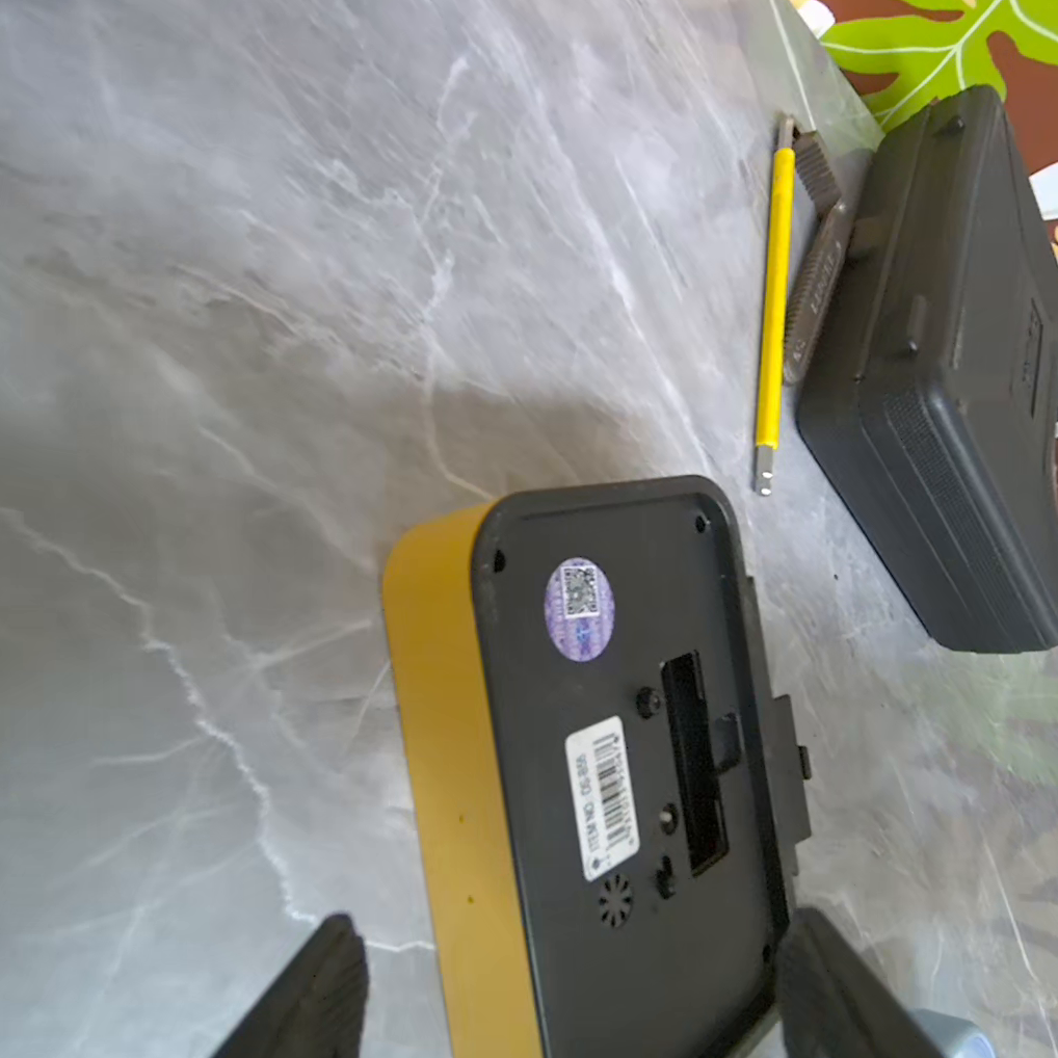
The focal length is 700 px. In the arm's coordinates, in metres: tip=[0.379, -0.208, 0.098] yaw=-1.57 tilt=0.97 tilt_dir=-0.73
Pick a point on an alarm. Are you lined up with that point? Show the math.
Alarm: pixel (614, 1001)
Where the gripper would land if lowered vertically: (306, 859)
Offset right in the image ~ 0.060 m
Offset up in the image ~ -0.033 m
Image right, in the arm's axes = (cos(yaw), sin(yaw)) = (cos(-1.57), sin(-1.57)) = (0.001, -1.000)
Image up, in the arm's axes = (-sin(yaw), cos(yaw)) = (1.000, 0.001)
Move = offset right * image right + offset up * image up = 0.060 * (0.001, -1.000) + (-0.033) * (1.000, 0.001) = (-0.033, -0.060) m
Goal = tip + move = (0.379, -0.208) + (-0.033, -0.060) = (0.346, -0.268) m
Length of the move = sqrt((-0.033)**2 + (-0.060)**2) = 0.068 m
Lined up (within 0.02 m)? 0.068 >= 0.02, so no
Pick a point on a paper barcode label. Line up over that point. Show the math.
Paper barcode label: pixel (604, 795)
Where the gripper would land if lowered vertically: (306, 859)
Offset right in the image ~ 0.056 m
Offset up in the image ~ 0.011 m
Image right, in the arm's axes = (cos(yaw), sin(yaw)) = (cos(-1.57), sin(-1.57)) = (0.001, -1.000)
Image up, in the arm's axes = (-sin(yaw), cos(yaw)) = (1.000, 0.001)
Move = offset right * image right + offset up * image up = 0.056 * (0.001, -1.000) + 0.011 * (1.000, 0.001) = (0.011, -0.056) m
Goal = tip + move = (0.379, -0.208) + (0.011, -0.056) = (0.390, -0.264) m
Length of the move = sqrt(0.011**2 + (-0.056)**2) = 0.057 m
Lined up already (within 0.02 m)? 0.057 >= 0.02, so no
